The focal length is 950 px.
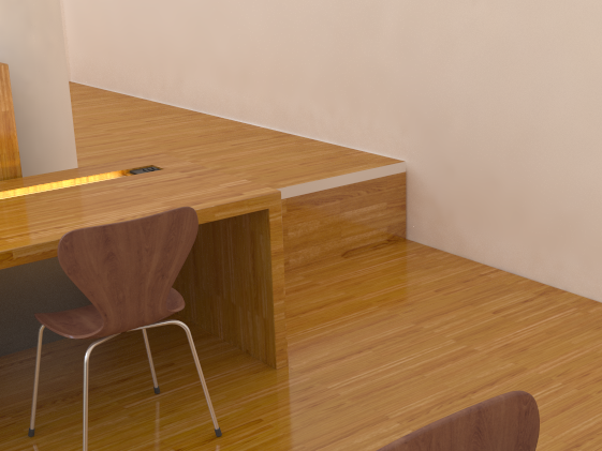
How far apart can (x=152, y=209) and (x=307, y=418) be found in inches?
30.3

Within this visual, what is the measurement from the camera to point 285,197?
3.98 meters

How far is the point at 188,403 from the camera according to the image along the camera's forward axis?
2.95m

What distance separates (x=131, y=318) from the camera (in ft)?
8.29

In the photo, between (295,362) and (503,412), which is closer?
(503,412)

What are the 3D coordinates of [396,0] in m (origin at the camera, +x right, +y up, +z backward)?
(0.42, 1.00, -4.21)

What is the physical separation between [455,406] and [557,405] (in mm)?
308

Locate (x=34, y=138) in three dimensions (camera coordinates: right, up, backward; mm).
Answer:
(-1028, 336, -3753)

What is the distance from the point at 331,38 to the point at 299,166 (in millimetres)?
732

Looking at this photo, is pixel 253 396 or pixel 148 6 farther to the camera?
pixel 148 6

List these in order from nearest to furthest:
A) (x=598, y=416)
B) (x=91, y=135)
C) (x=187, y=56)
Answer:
(x=598, y=416) < (x=91, y=135) < (x=187, y=56)

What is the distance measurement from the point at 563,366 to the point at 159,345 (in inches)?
54.9

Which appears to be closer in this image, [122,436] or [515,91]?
[122,436]

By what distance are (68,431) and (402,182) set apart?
82.6 inches

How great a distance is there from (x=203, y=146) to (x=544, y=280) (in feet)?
6.17

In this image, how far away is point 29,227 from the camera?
2701 mm

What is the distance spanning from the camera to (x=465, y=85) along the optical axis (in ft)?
13.0

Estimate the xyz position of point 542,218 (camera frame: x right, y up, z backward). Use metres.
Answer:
(0.97, 0.03, -3.77)

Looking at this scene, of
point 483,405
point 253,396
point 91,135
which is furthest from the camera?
point 91,135

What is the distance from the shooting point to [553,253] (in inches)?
148

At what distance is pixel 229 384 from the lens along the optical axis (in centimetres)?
306

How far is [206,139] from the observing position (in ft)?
16.3

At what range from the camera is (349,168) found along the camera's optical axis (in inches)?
167
